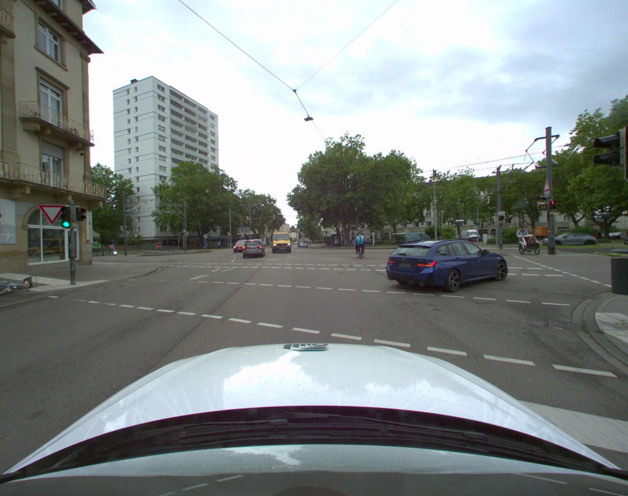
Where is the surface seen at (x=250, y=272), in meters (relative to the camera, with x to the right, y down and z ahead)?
(-3.05, 1.16, 12.82)

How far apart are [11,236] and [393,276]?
1851cm

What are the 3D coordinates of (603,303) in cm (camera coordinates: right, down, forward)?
(644, 120, 646)

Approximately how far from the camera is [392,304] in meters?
6.49

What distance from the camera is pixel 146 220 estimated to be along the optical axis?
235ft

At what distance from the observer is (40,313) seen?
6.23 metres

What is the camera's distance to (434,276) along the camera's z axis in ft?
24.3

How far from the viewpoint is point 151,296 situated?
7889 mm

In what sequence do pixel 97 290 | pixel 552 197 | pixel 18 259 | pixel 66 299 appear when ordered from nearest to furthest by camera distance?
1. pixel 66 299
2. pixel 97 290
3. pixel 18 259
4. pixel 552 197

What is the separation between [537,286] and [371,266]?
22.4 ft

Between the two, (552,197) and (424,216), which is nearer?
(552,197)

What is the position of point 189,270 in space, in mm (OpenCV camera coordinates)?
(-7220, 1265, 15507)

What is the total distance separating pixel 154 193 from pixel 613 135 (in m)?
77.4

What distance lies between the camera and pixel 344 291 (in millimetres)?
8053

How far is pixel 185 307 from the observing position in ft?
21.0

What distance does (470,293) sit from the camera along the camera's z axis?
769 cm

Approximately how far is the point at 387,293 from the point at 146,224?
7987 cm

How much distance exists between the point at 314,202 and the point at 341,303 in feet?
129

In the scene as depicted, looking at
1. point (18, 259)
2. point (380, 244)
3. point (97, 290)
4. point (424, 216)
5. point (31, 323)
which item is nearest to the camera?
point (31, 323)

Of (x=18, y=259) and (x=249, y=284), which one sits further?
(x=18, y=259)

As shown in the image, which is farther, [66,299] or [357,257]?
[357,257]

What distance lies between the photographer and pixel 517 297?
7250 millimetres

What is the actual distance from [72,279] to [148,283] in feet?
15.4
